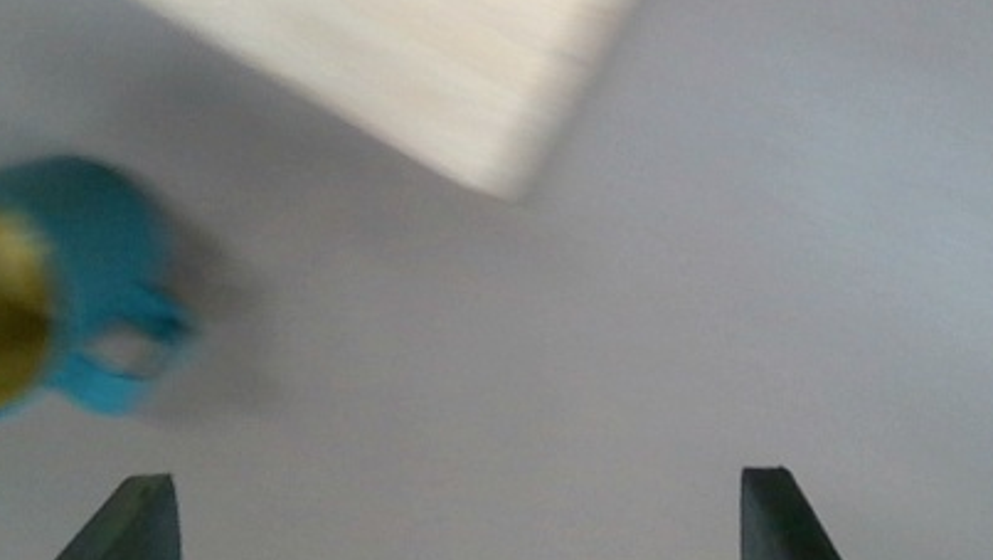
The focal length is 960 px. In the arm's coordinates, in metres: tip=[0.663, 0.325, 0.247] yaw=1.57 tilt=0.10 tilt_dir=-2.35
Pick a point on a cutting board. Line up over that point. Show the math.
Cutting board: pixel (454, 30)
Going straight down, the gripper lands at: (534, 254)
Error right in the image: about -0.030 m
Error up in the image: about 0.093 m
Image right, in the arm's axes = (cos(yaw), sin(yaw)) = (cos(1.57), sin(1.57)) = (0.001, 1.000)
Image up, in the arm's axes = (-sin(yaw), cos(yaw)) = (-1.000, 0.001)
Move = error right * image right + error up * image up = -0.030 * (0.001, 1.000) + 0.093 * (-1.000, 0.001) = (-0.093, -0.030) m
Goal = tip + move = (0.663, 0.325) + (-0.093, -0.030) = (0.570, 0.295) m
Length of the move = sqrt((-0.093)^2 + (-0.030)^2) = 0.098 m
Lined up before moving (within 0.02 m)? 0.098 >= 0.02, so no
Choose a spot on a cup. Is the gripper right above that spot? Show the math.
Cup: pixel (1, 284)
Going straight down, the gripper lands at: (534, 254)
Error right in the image: about -0.223 m
Error up in the image: about -0.010 m
Image right, in the arm's axes = (cos(yaw), sin(yaw)) = (cos(1.57), sin(1.57)) = (0.001, 1.000)
Image up, in the arm's axes = (-sin(yaw), cos(yaw)) = (-1.000, 0.001)
Move = error right * image right + error up * image up = -0.223 * (0.001, 1.000) + (-0.010) * (-1.000, 0.001) = (0.010, -0.223) m
Goal = tip + move = (0.663, 0.325) + (0.010, -0.223) = (0.673, 0.102) m
Length of the move = sqrt(0.010^2 + (-0.223)^2) = 0.223 m
Lined up (within 0.02 m)? 0.223 >= 0.02, so no
